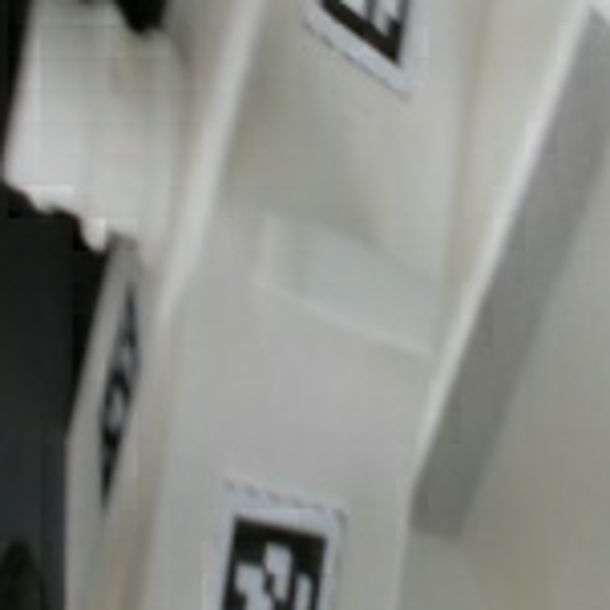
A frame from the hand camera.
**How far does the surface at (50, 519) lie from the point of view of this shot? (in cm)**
I'd say 17.2 centimeters.

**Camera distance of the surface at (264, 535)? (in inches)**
It's roughly 4.7 inches from the lens.

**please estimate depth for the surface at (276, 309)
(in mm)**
The camera is 117 millimeters from the surface at (276, 309).

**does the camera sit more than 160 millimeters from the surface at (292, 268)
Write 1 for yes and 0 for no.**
0

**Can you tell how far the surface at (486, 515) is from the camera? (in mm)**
I'd estimate 211 millimeters.

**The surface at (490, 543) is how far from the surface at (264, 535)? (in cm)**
Looks like 11.5 centimeters.

